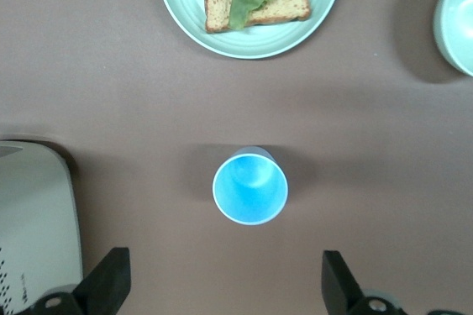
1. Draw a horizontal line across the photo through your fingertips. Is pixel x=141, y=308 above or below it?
below
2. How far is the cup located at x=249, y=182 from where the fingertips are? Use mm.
254 mm
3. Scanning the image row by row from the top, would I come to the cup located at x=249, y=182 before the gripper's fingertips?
yes
